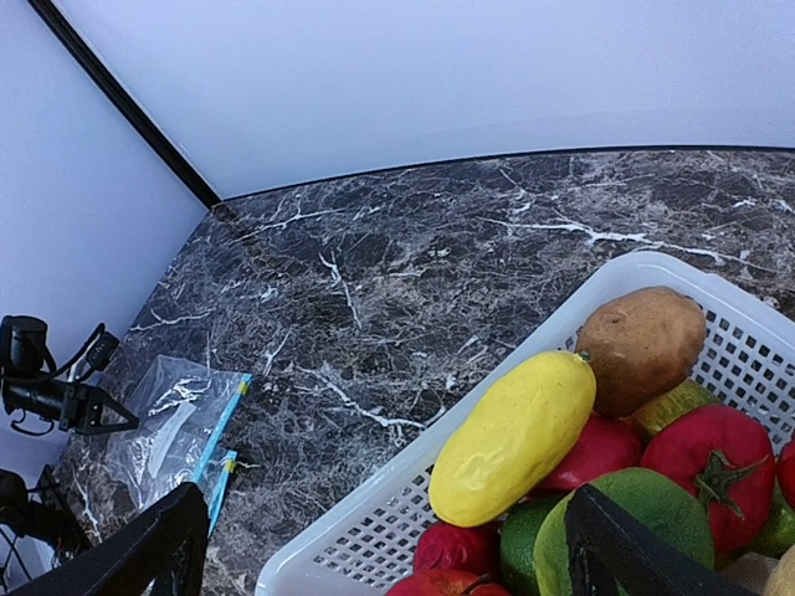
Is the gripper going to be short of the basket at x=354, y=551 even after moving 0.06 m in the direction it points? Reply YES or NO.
YES.

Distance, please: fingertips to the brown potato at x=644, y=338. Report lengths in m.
0.179

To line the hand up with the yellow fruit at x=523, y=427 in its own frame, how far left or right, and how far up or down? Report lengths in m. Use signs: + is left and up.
(-0.062, -0.044)

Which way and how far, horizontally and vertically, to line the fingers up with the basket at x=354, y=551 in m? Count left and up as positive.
(0.021, -0.161)

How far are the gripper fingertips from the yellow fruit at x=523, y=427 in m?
0.108

